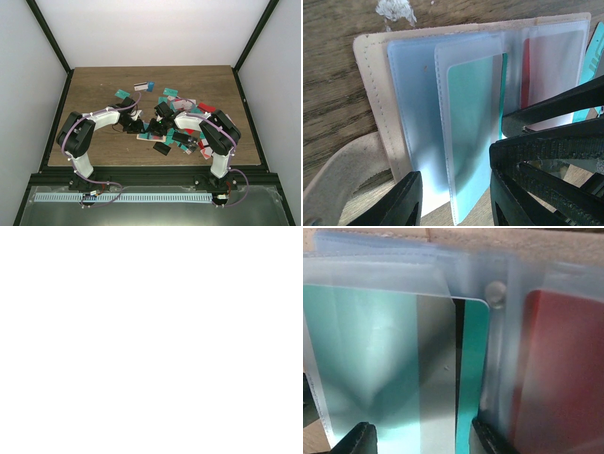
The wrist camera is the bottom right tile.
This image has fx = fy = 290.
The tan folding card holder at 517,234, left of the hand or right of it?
right

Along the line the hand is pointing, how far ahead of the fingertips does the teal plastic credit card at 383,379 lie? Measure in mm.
6

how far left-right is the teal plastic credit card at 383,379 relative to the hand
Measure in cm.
left 1.3

